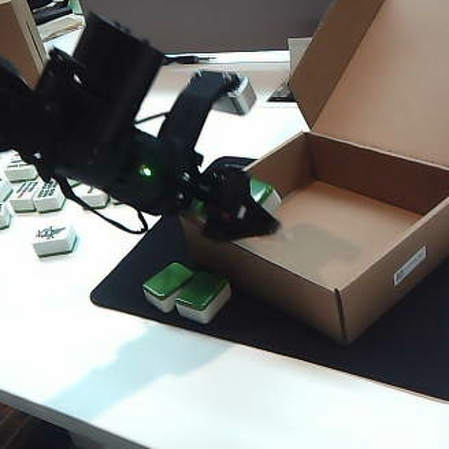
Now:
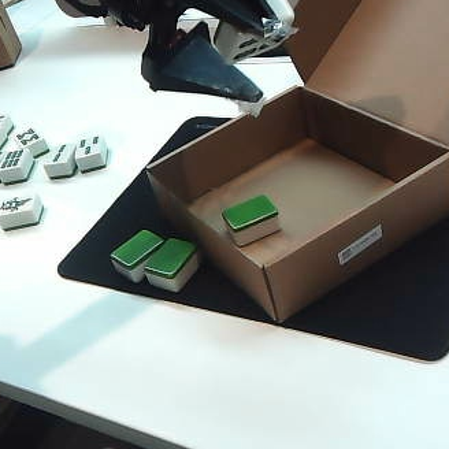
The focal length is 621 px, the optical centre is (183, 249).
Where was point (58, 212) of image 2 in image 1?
[90, 242]
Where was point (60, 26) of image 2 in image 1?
hidden
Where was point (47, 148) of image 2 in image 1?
hidden
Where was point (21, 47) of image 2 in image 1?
hidden
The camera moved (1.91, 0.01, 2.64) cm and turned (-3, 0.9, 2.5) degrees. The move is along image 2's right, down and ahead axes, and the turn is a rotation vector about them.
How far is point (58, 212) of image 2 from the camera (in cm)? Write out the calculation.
Match in image 1: (90, 242)
Lens distortion: small
Without the rotation = (90, 242) rotated by (3, -0.9, -2.5) degrees = (79, 214)
Parallax in x = 79 - 58 = 21 px
Pixels from centre = 79 - 183 = -104 px
Depth = (focal length * move right - pixels from centre * move ahead) / parallax = (621 * 1.91 - (-104) * 2.64) / 21 = (1186.11 - (-274.56)) / 21 = 1460.67 / 21 = 69.6 cm
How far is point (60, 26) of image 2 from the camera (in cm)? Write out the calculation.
Match in image 1: hidden, so can't triangulate
Depth: about 117.8 cm
